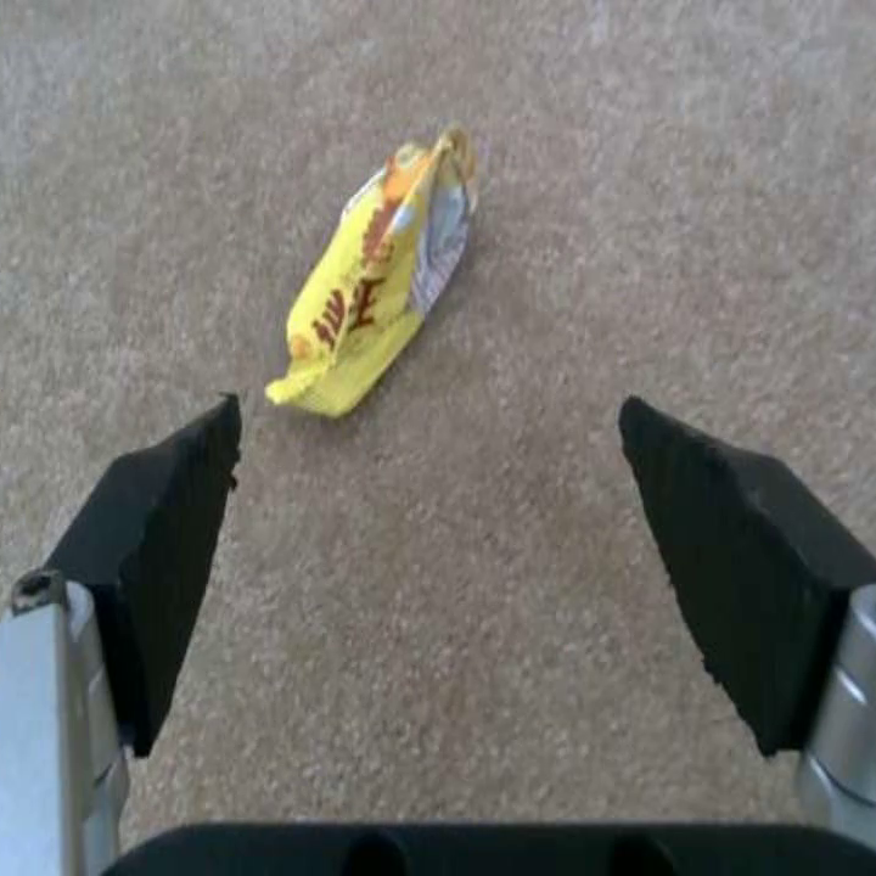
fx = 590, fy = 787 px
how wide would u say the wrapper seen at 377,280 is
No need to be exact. 5 cm
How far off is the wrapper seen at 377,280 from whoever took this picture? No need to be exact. 22 cm
